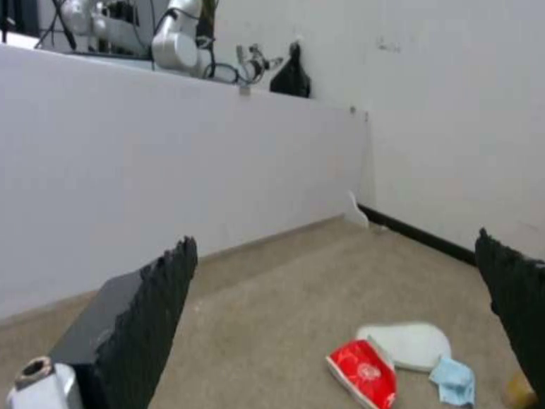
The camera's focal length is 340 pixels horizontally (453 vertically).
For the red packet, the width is 10.2 cm.
